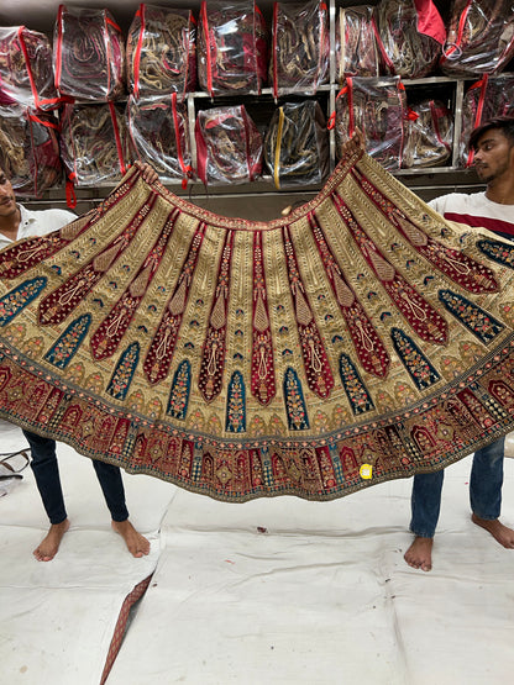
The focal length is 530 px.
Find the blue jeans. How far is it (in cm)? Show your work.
Pixel: (53, 480)
Endpoints: (31, 462), (127, 510)
Size in pixels = √((127 - 31)² + (510 - 462)²) = 107 px
Physical size ≈ 37.7 cm
Depth = focal length · physical size / size in pixels = 530 · 37.7 / 107 = 186.7 cm
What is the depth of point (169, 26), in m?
2.53
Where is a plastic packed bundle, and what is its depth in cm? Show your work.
Pixel: (88, 54)
Endpoints: (78, 8), (96, 100)
Size in pixels = √((96 - 78)² + (100 - 8)²) = 94 px
Physical size ≈ 45.1 cm
Depth = focal length · physical size / size in pixels = 530 · 45.1 / 94 = 254.3 cm
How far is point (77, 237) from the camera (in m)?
1.59
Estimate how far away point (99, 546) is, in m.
1.94
